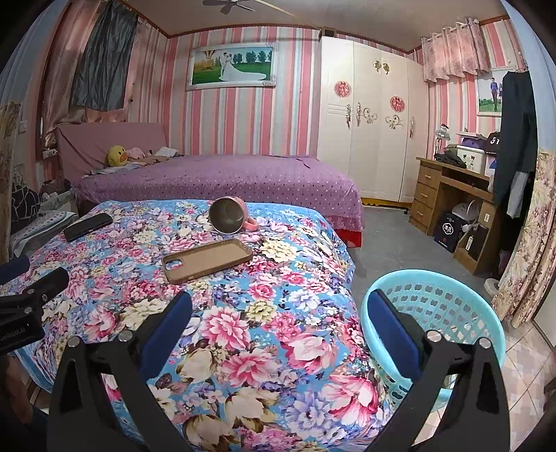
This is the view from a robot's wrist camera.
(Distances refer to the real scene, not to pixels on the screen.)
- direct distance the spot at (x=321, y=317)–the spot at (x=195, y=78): 3.4 m
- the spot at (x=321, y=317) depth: 0.2 m
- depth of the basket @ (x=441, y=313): 0.3 m
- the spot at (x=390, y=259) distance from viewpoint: 1.3 m
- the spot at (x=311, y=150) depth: 2.8 m
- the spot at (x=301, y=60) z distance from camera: 2.4 m
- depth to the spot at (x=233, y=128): 2.8 m
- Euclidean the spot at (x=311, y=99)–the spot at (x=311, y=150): 0.8 m
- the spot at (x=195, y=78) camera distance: 2.4 m
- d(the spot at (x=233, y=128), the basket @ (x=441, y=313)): 3.1 m
